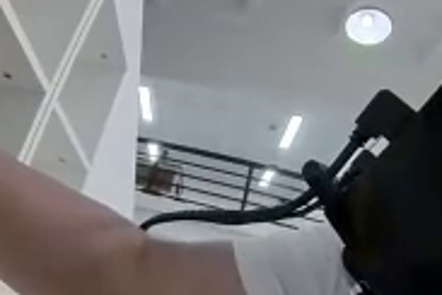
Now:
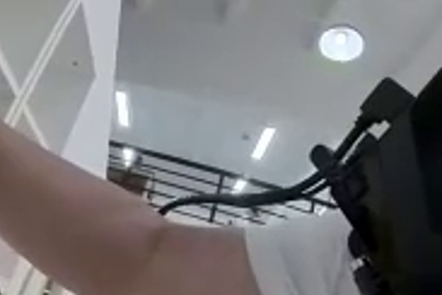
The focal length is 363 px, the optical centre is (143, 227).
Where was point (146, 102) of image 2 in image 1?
[169, 96]
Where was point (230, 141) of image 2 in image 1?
[257, 132]
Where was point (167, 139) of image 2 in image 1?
[193, 132]
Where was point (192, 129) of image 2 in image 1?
[217, 121]
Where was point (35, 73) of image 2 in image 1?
[64, 67]
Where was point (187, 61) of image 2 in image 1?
[209, 52]
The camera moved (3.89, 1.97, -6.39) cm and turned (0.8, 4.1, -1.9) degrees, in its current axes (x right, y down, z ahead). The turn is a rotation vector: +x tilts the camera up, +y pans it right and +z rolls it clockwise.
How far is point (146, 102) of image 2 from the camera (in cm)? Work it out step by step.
Same point in image 1: (169, 96)
Lens distortion: small
Without the rotation = (169, 96) rotated by (-0.8, -4.1, 1.9) degrees = (147, 103)
Shift in x = 147 - 146 = 1 px, too small to triangulate
Estimated depth ~ 585.7 cm
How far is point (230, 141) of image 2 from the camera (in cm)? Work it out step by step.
Same point in image 1: (257, 132)
Lens distortion: too large to triangulate
Estimated depth ~ 582.0 cm
